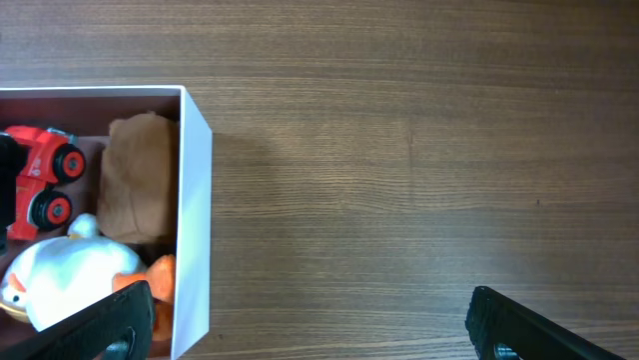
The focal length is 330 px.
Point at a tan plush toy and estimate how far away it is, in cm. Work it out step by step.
Location: (138, 178)
Edges: (136, 243), (140, 114)
Size in pixels = √((140 - 136)² + (243 - 114)²) = 129 px
Physical size ≈ 9.9 cm
Depth = focal length · physical size / size in pixels = 330 · 9.9 / 129 = 25.3 cm
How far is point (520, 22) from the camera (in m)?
0.39
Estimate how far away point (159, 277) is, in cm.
21.9
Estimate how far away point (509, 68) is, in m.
0.38
